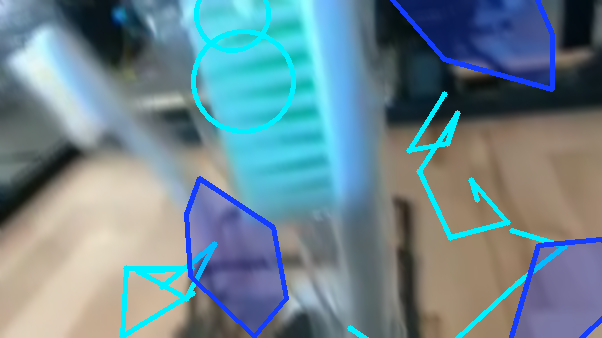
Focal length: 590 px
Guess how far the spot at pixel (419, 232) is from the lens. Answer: ~41.0 centimetres
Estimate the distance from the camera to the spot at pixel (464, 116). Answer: ~55.8 centimetres
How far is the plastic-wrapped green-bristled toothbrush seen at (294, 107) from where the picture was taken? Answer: ~7.9 centimetres
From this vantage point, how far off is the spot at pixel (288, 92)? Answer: ~7.9 centimetres
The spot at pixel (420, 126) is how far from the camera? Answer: ~56.9 centimetres
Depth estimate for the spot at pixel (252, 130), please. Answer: ~8.1 centimetres
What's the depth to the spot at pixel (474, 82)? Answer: ~57.0 centimetres
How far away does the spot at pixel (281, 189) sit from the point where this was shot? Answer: ~8.2 centimetres
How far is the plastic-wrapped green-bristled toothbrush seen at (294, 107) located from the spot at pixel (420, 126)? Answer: ~50.4 centimetres
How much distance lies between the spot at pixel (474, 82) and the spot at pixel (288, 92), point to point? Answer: ~52.3 centimetres
